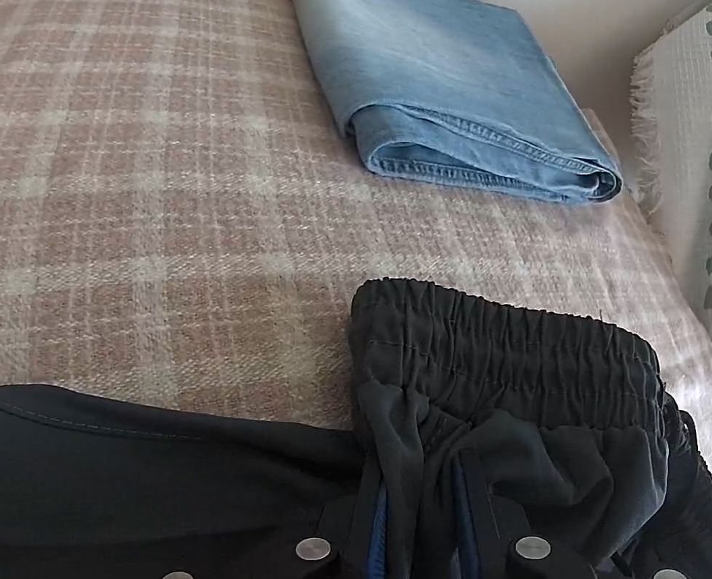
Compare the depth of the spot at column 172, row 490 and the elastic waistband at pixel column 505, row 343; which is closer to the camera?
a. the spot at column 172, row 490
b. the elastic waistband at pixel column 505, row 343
a. the spot at column 172, row 490
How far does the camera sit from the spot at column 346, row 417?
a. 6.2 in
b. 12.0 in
a. 6.2 in
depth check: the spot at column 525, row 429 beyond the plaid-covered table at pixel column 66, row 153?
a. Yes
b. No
b. No
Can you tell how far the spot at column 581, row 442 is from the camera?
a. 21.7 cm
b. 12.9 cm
b. 12.9 cm
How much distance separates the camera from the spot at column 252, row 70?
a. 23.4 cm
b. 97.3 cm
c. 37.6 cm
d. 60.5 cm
a. 23.4 cm
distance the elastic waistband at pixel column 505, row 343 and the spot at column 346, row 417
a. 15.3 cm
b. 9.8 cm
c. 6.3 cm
c. 6.3 cm
